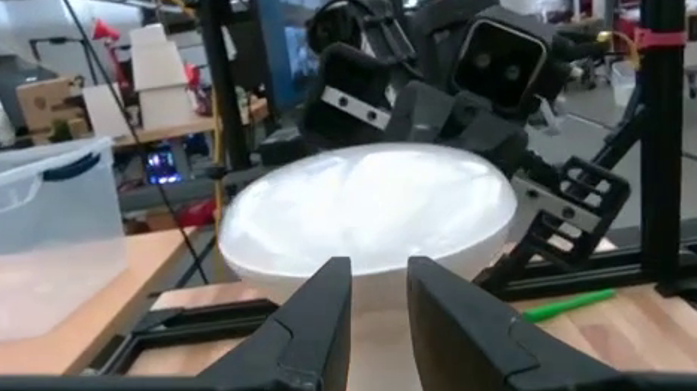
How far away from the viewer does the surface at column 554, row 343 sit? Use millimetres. The depth is 67 mm.
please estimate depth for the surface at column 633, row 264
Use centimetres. About 65.0 cm.
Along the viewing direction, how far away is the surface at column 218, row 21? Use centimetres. About 98.7 cm.
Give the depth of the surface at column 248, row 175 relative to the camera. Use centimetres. Looks like 102.7 cm.
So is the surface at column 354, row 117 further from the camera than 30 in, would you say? Nope
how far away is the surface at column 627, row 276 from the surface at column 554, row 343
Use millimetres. Estimated: 658 mm.
